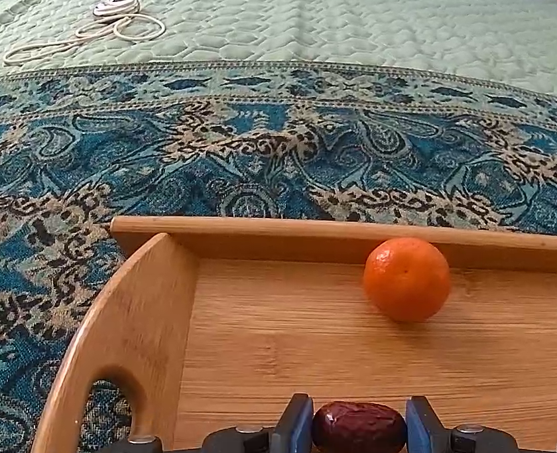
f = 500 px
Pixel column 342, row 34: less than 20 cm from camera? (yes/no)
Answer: no
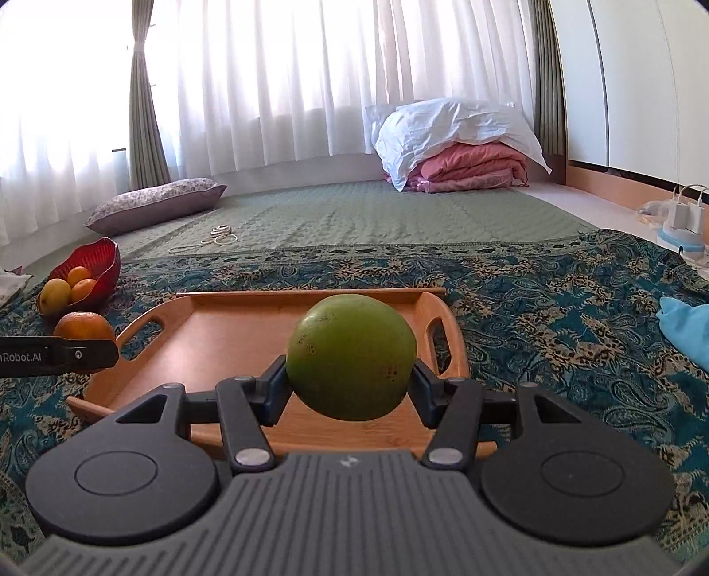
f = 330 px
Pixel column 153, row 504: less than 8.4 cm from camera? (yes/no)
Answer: yes
